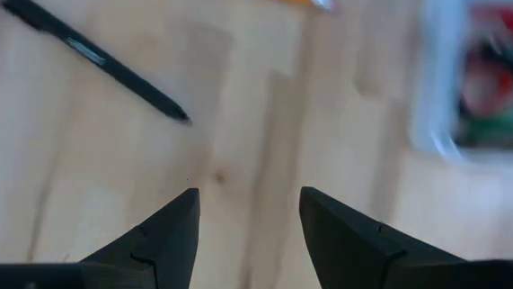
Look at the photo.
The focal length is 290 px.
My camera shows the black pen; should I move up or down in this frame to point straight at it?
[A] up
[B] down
A

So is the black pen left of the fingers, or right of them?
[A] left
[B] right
A

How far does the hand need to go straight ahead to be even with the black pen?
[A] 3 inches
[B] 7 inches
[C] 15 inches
A

